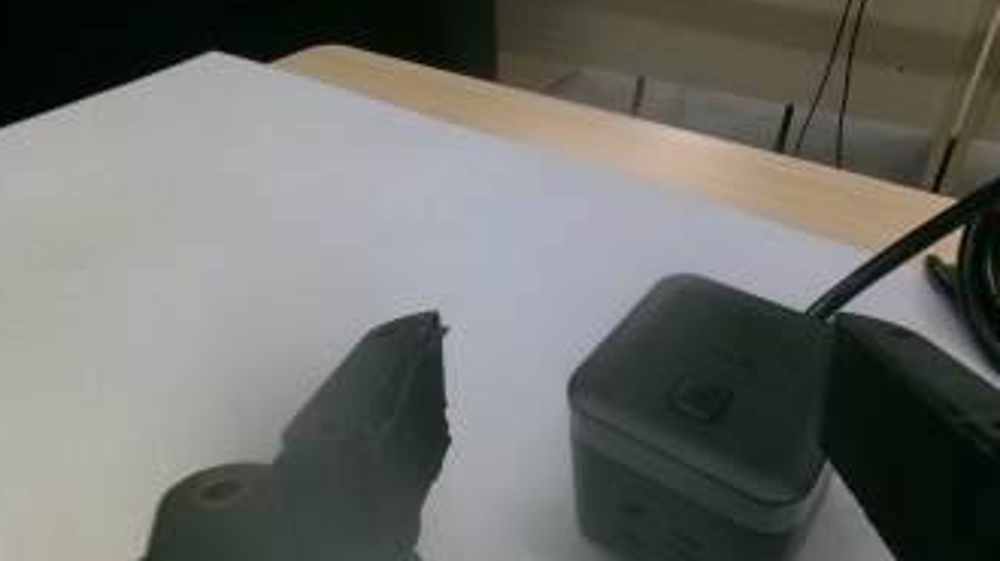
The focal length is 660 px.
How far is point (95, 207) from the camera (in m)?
0.338
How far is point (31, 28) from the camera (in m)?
0.636
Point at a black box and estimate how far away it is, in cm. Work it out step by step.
Position in the image: (698, 386)
Edge pixels: (573, 375), (823, 493)
Size in the image = √((823 − 573)² + (493 − 375)²) = 276 px
Real size ≈ 6.0 cm
Distance = focal length × real size ÷ size in the image = 660 × 6.0 ÷ 276 = 14.3 cm
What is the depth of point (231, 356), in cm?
25.0
